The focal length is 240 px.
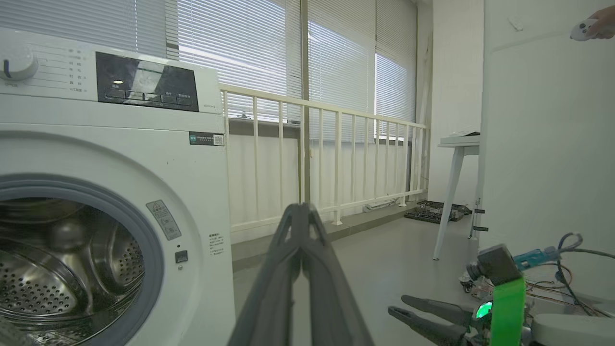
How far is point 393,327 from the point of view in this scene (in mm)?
837

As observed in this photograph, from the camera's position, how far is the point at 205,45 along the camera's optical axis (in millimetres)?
1176

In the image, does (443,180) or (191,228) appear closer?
(191,228)

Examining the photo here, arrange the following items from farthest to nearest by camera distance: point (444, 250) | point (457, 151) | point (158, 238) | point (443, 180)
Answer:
point (443, 180)
point (444, 250)
point (457, 151)
point (158, 238)

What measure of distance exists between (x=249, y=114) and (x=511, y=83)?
1240mm

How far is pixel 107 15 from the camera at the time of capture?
0.915 metres

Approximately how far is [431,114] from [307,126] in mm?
1611

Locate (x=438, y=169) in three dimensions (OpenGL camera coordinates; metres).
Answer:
(1.310, -0.012, -2.349)

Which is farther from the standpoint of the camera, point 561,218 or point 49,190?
point 561,218

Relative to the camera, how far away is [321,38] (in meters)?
1.636

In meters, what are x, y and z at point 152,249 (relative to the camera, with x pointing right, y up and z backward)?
(-0.268, -0.139, -0.406)

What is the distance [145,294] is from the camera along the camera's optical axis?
15.75 inches

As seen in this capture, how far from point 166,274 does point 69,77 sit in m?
0.350

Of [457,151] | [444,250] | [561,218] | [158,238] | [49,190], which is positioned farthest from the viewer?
[444,250]

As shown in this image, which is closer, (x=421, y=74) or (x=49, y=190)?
(x=49, y=190)

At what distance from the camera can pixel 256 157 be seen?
1.367m

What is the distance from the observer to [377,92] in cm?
204.7

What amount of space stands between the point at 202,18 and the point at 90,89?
1.046 meters

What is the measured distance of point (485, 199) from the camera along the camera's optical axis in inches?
42.27

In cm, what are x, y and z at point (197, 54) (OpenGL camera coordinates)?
(-53.9, 56.6, -115.7)

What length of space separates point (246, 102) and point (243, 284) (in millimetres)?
935

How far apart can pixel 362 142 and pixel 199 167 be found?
1562 mm

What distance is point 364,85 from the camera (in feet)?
6.376
